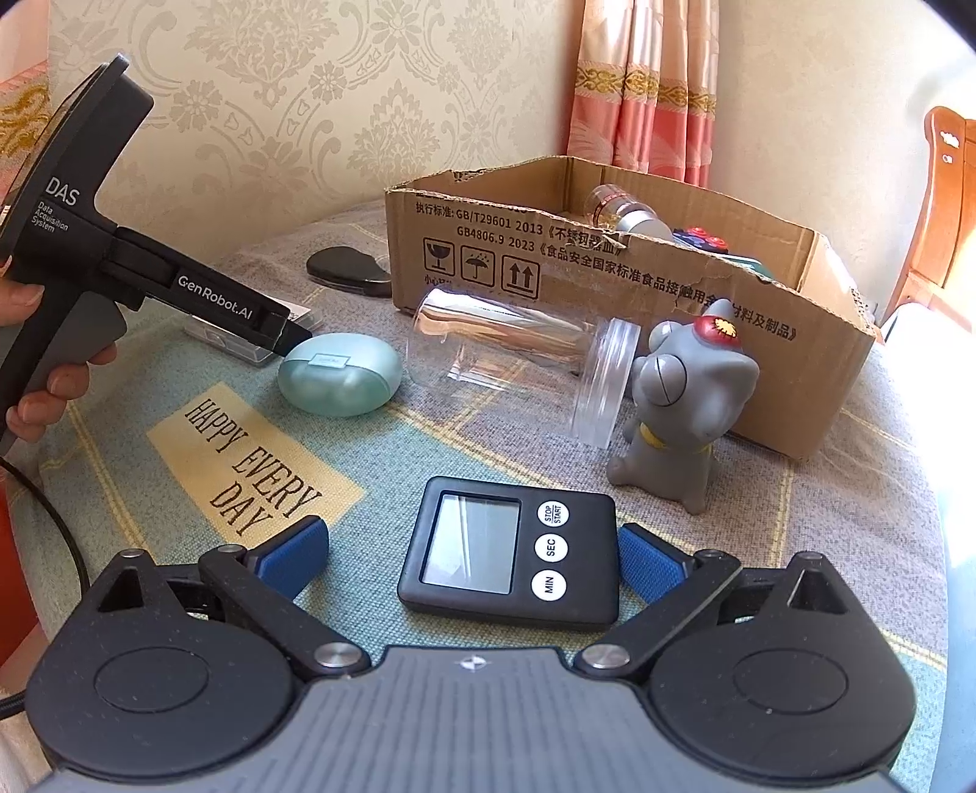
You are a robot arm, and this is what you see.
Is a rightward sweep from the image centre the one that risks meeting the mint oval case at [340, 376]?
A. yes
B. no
B
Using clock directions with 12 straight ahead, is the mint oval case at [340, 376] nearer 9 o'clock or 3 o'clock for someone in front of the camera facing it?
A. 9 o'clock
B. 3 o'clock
B
